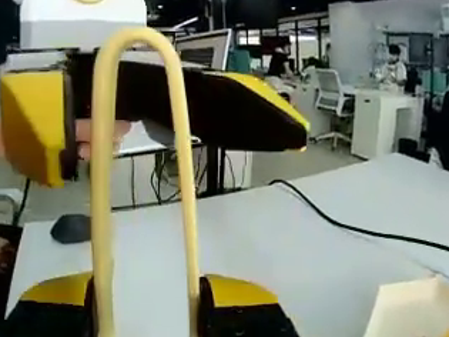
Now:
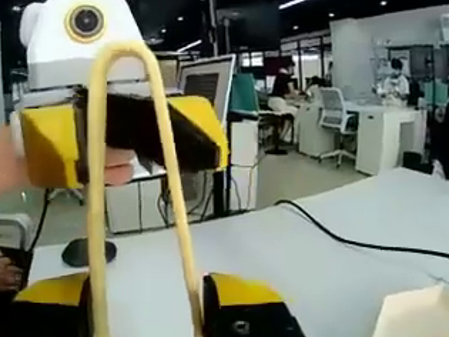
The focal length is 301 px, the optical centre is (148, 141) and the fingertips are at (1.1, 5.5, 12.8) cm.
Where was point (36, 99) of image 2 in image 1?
[23, 61]
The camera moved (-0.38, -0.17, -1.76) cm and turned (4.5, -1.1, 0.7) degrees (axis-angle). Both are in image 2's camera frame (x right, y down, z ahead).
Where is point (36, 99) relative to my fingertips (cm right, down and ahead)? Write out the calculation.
Same point in image 1: (23, 61)
Lens distortion: too large to triangulate
Depth by eye: about 17.8 cm
Right of the camera: about -7.0 cm
Down from the camera: about -2.6 cm
From the fingertips = (right, down, depth) - fingertips = (-7.0, -2.6, 17.8) - (1.1, 5.5, 12.8) = (-8.1, -8.1, 5.0) cm
Would closing now pinch that exact spot? no
